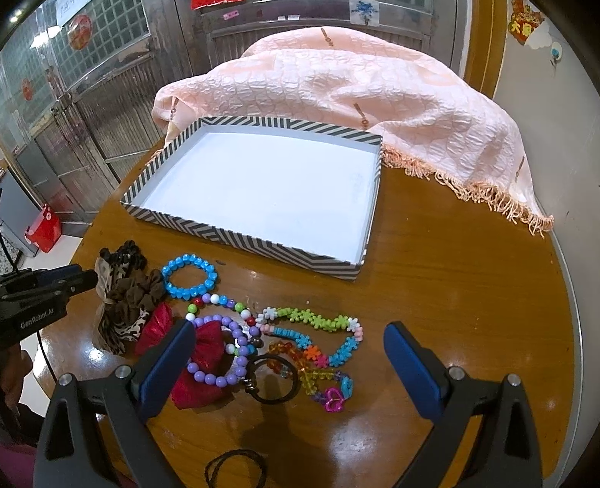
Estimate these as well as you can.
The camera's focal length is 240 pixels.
**Figure out the depth difference between pixel (337,111) and the closer pixel (441,129)**
Depth-wise, pixel (337,111) exceeds pixel (441,129) by 69mm.

**Can you tell how far pixel (316,151) is from the camera?**
Measured from the camera, pixel (316,151) is 340mm away.

**Is pixel (383,350) at less than 400mm from the camera? (Y/N)**
Y.

